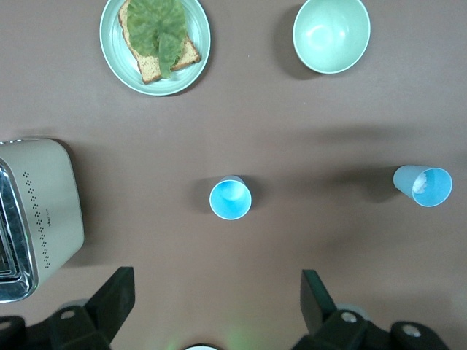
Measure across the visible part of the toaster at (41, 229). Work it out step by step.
True size ≈ 25.8 cm
Edges: (41, 138), (41, 283)
Size in the image = 283 − 138 = 145 px
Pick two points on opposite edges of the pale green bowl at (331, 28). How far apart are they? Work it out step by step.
True size ≈ 13.5 cm
Edges: (292, 36), (369, 36)
Size in the image = 369 − 292 = 77 px
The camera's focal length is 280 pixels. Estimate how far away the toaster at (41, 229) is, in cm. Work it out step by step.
Distance = focal length × true size ÷ size in the image = 280 × 25.8 ÷ 145 = 49.8 cm
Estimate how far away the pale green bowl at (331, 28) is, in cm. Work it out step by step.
Distance = focal length × true size ÷ size in the image = 280 × 13.5 ÷ 77 = 49.1 cm
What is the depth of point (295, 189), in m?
0.607
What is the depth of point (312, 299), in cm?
12.5
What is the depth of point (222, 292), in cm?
66.2
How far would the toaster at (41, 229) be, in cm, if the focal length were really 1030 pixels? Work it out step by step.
Distance = focal length × true size ÷ size in the image = 1030 × 25.8 ÷ 145 = 183.3 cm
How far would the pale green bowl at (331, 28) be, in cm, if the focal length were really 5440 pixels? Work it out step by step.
Distance = focal length × true size ÷ size in the image = 5440 × 13.5 ÷ 77 = 953.8 cm
